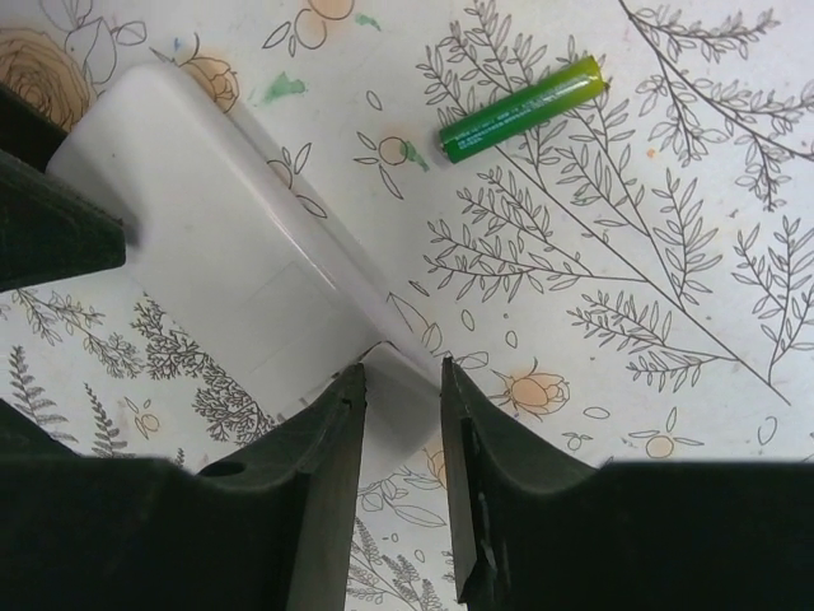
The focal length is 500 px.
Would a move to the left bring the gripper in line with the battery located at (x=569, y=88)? No.
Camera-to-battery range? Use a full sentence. The battery is at a depth of 0.125 m.
